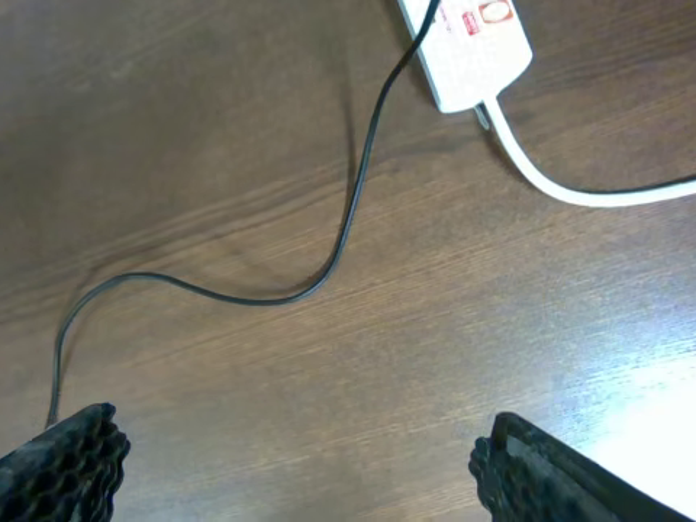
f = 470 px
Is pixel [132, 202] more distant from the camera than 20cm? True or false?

true

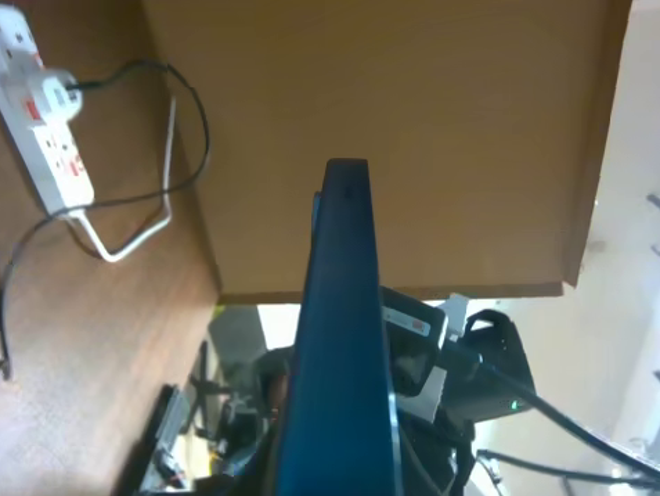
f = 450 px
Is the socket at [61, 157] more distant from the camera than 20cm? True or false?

true

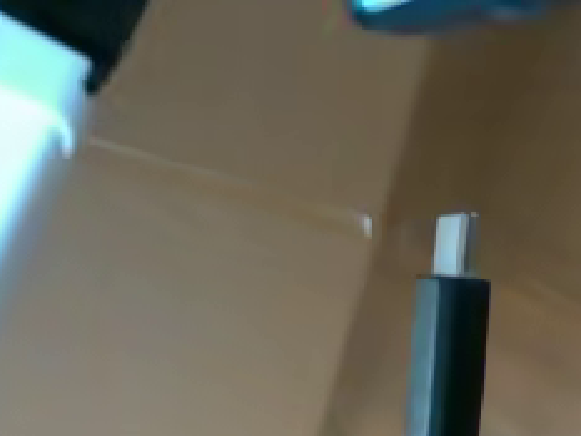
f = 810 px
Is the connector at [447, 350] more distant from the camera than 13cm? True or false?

false

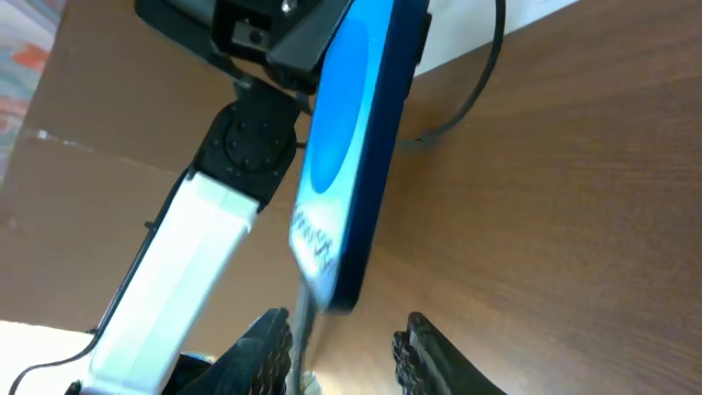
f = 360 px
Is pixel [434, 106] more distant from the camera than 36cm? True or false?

true

